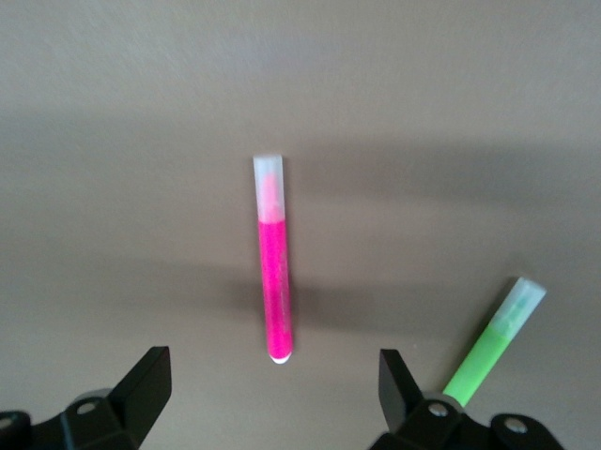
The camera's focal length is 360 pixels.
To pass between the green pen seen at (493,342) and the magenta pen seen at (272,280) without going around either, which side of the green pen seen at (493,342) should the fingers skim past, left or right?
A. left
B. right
A.

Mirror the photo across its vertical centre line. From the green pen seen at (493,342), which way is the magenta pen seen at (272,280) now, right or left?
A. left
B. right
B.

